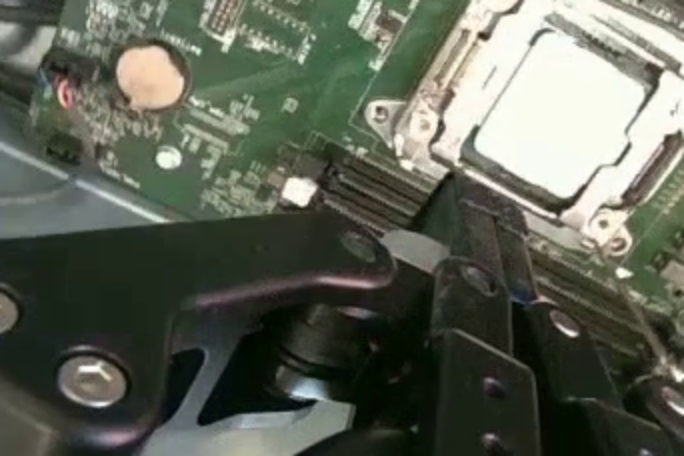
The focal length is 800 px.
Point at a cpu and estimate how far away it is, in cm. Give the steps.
Location: (567, 115)
Edges: (522, 180), (603, 59)
Span in the image = √((603 - 522)² + (180 - 59)²) = 146 px
Physical span ≈ 4.5 cm
Depth = focal length × physical span / span in the image = 800 × 4.5 / 146 = 24.7 cm
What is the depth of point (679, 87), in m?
0.24
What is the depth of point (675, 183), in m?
0.27
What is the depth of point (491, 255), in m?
0.14
